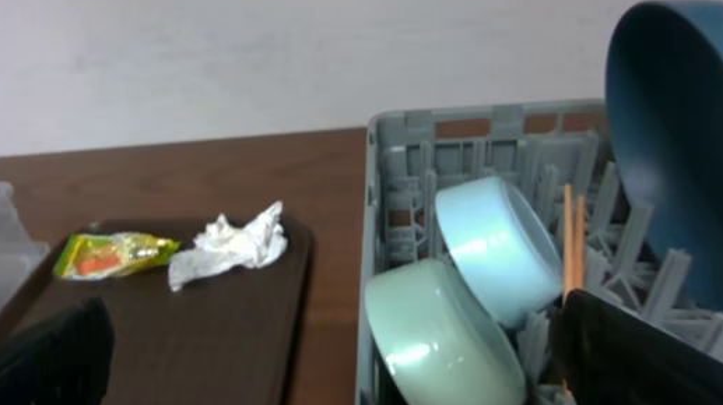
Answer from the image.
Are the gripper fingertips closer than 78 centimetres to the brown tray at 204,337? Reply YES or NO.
YES
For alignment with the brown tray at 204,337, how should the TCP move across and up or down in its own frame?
left 11.0 centimetres / down 23.7 centimetres
